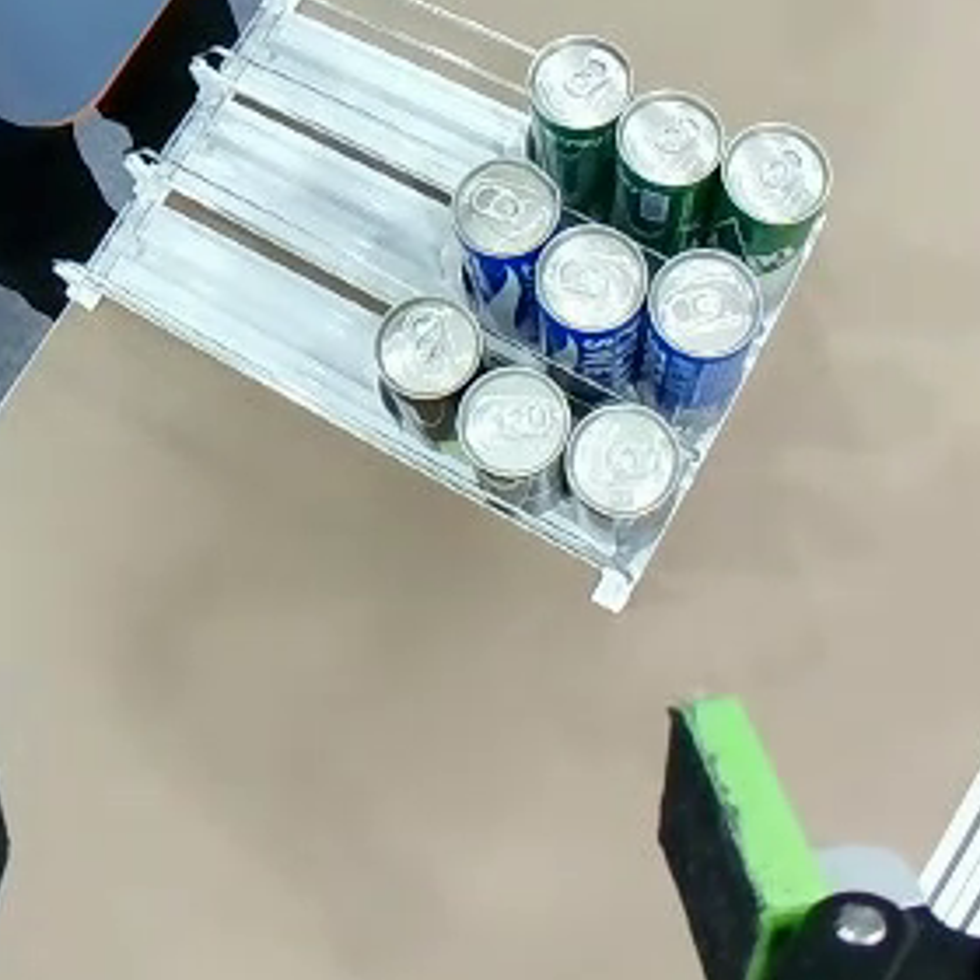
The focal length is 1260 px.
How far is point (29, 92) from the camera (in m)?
0.483
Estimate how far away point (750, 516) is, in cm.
65.3
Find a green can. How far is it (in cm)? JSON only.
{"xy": [666, 134], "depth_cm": 57.7}
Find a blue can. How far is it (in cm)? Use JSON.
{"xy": [589, 267], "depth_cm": 56.4}
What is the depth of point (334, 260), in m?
0.738
